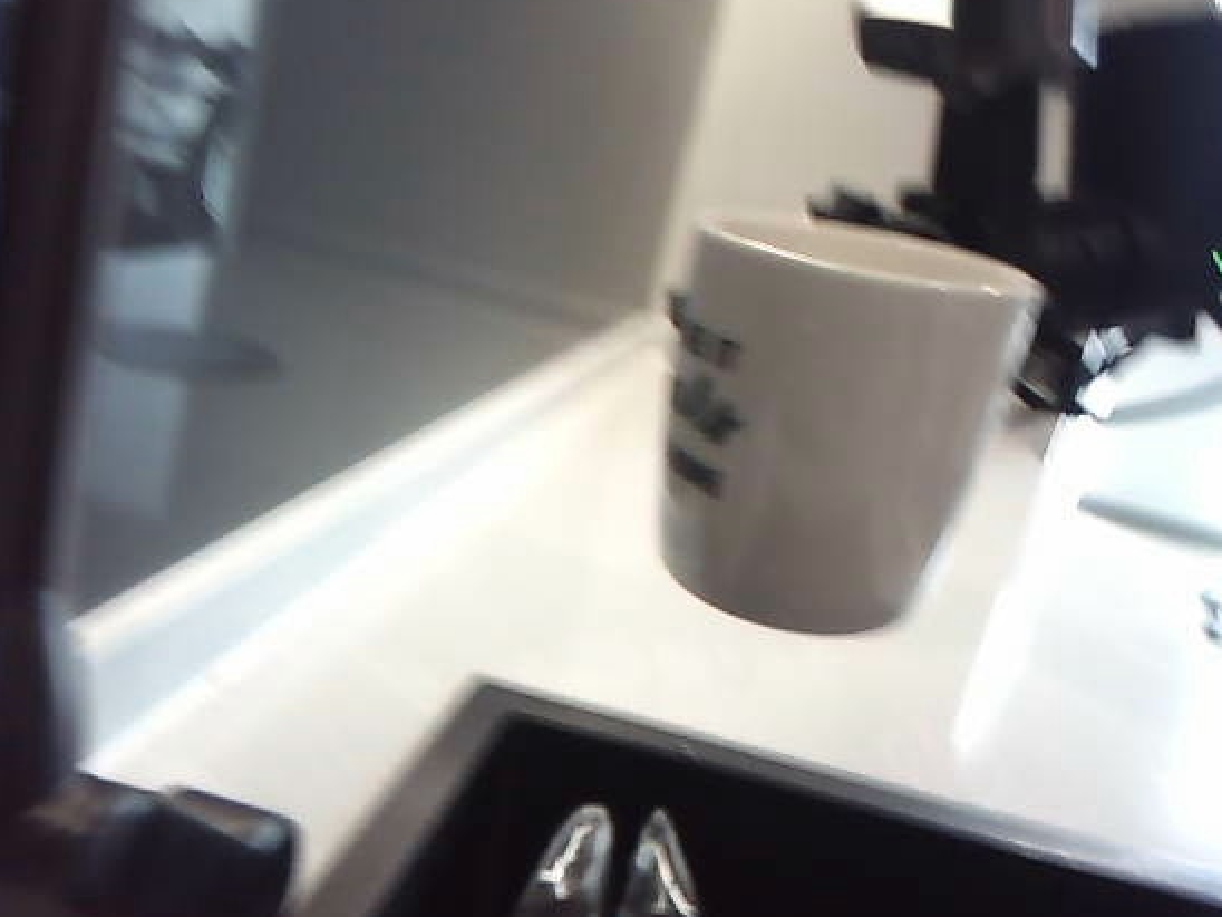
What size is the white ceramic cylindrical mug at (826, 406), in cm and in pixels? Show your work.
Physical span ≈ 11.5 cm
Endpoints: (767, 624), (875, 230)
Apparent span = √((875 − 767)² + (624 − 230)²) = 409 px
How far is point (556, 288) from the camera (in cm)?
96.9
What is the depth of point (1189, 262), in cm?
36.0
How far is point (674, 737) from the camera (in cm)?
50.0
